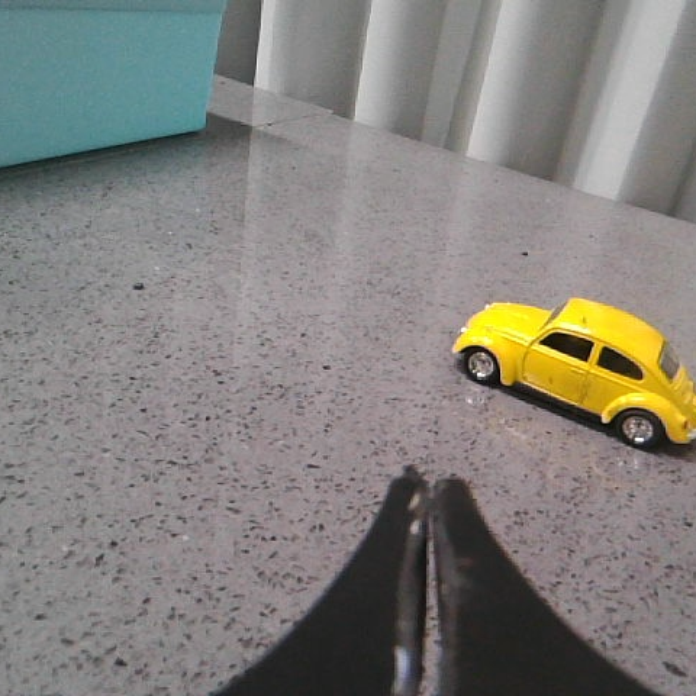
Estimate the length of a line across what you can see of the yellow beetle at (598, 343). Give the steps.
True span ~ 4.7 cm
Edge pixels: (573, 405), (613, 307)
Apparent span = sqrt((613 - 573)**2 + (405 - 307)**2) = 106 px
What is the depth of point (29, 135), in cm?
41.1
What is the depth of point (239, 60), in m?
0.769
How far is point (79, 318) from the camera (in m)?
0.286
